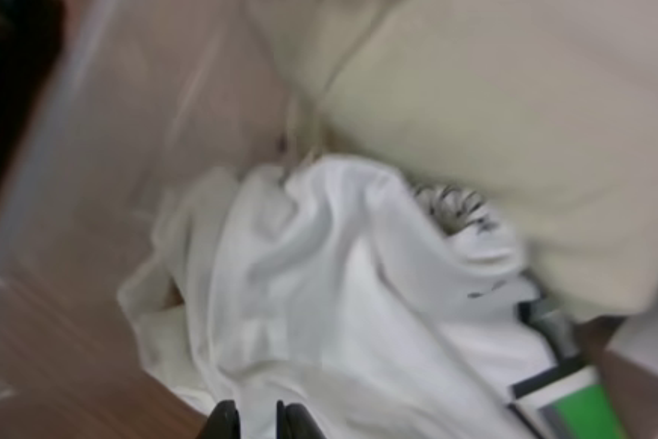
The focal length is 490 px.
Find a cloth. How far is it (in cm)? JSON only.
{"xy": [342, 315], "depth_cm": 18.2}
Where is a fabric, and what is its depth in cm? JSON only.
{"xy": [543, 88], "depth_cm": 15.3}
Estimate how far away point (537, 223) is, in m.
0.158
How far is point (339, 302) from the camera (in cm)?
18.2
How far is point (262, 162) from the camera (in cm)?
24.3
